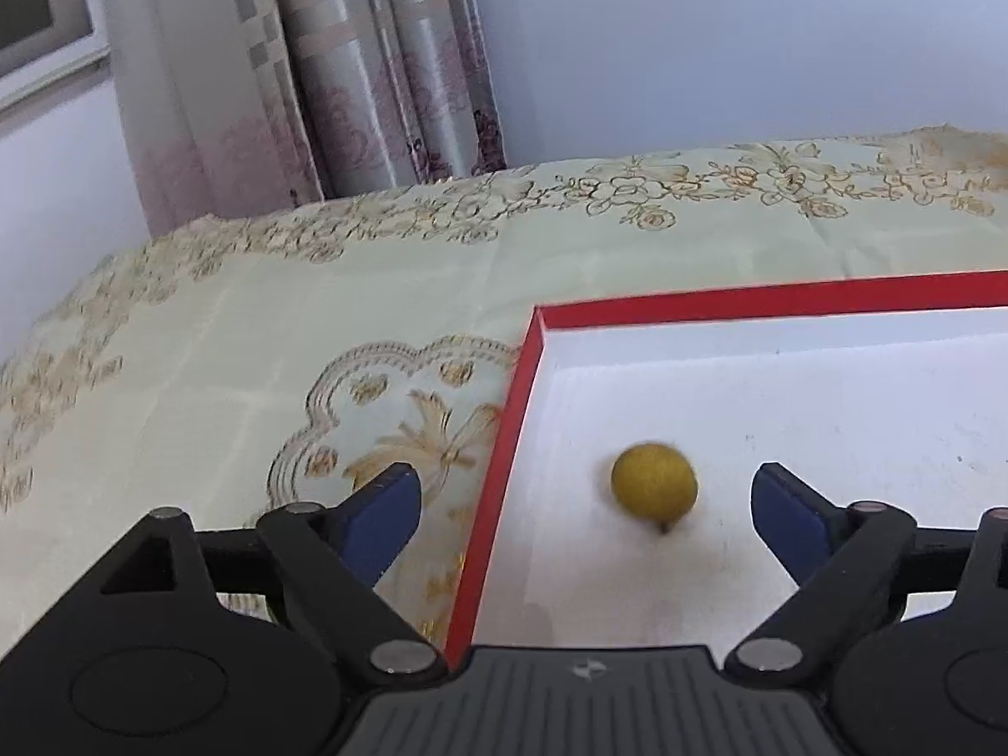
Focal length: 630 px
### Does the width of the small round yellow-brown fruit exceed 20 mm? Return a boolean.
True

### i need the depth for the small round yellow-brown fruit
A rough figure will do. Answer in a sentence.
The small round yellow-brown fruit has a depth from the camera of 209 mm.

